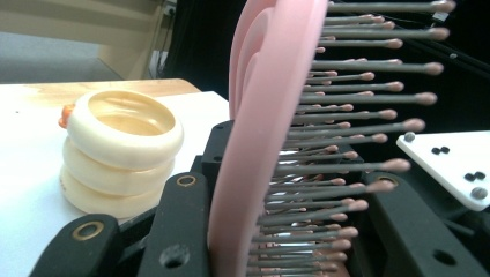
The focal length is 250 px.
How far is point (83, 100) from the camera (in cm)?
21.5
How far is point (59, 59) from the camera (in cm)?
175.0
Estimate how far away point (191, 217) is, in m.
0.061
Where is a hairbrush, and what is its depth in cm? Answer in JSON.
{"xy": [295, 95], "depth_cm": 4.9}
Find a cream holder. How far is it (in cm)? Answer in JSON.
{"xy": [123, 144], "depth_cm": 20.0}
